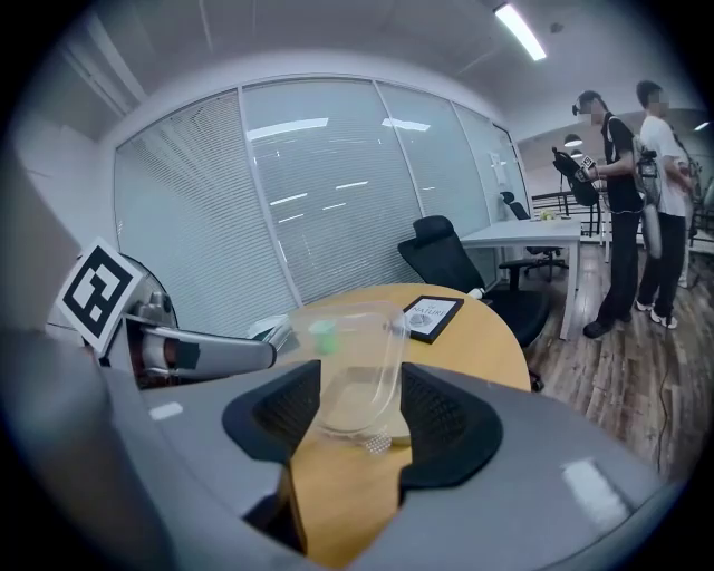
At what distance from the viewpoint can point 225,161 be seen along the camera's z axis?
28.21 inches

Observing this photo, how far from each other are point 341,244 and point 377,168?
63.2 cm

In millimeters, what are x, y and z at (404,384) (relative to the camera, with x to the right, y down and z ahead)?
(26, 60, 88)

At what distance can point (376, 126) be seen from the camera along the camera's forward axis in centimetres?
103.5

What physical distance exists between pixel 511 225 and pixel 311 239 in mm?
1887

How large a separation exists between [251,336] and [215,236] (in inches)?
27.89

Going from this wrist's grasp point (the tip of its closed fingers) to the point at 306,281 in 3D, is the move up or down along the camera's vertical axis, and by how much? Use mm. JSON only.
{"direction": "up", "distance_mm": 58}

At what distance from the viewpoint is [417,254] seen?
105.5 cm

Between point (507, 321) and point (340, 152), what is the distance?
1.41 metres

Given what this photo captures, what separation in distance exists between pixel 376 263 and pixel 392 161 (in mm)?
814

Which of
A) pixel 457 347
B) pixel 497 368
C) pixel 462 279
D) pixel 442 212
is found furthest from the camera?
pixel 442 212

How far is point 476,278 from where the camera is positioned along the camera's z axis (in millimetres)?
1051

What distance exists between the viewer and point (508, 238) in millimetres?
981

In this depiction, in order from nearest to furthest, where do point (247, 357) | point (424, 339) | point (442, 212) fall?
point (247, 357), point (424, 339), point (442, 212)

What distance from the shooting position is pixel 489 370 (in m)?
0.22

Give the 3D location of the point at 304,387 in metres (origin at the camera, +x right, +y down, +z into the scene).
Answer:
(-0.029, 0.055, 0.077)

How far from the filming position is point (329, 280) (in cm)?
105.0

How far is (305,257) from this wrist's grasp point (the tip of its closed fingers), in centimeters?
95.2

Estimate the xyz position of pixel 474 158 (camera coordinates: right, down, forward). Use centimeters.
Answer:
(137.9, -148.4, 151.5)

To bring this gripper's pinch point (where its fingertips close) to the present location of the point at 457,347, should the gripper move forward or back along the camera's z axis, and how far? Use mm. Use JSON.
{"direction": "forward", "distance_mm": 195}

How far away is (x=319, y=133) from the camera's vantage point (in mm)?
899

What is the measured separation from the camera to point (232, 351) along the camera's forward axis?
0.327 ft

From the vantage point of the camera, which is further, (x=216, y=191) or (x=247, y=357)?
(x=216, y=191)

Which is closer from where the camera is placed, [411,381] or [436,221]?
[411,381]

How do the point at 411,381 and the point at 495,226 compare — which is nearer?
the point at 411,381

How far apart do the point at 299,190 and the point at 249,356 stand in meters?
1.05

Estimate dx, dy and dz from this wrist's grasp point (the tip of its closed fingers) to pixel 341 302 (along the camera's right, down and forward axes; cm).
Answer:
(-7.6, 4.3, 68.0)
